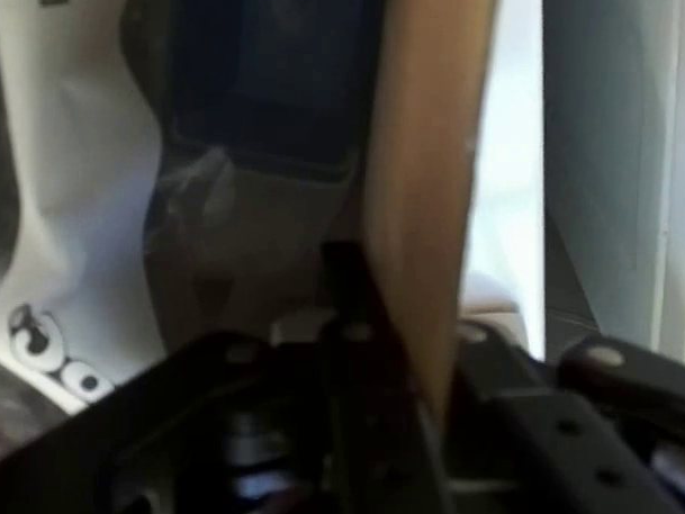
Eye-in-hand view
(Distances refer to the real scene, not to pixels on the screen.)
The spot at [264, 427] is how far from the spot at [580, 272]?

A straight line from the spot at [580, 272] to the spot at [264, 427] would be 42.8 centimetres long.

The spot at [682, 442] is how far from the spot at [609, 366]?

A straight line from the spot at [609, 366] to the spot at [682, 442] would be 1.3 centimetres long.

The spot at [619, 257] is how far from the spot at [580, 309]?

A straight line from the spot at [580, 309] to the spot at [619, 257] would be 5.0 centimetres long.

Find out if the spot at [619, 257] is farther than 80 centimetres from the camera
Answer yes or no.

No.

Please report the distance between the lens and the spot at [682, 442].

The distance between the lens and the spot at [682, 442] is 11.8 centimetres.

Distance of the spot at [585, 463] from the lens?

Relative to the camera, the spot at [585, 463] sits at a depth of 9.7 centimetres.

